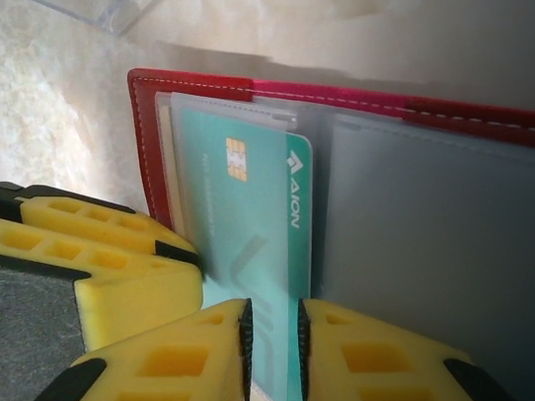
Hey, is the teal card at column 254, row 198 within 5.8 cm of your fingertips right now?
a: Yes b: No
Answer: a
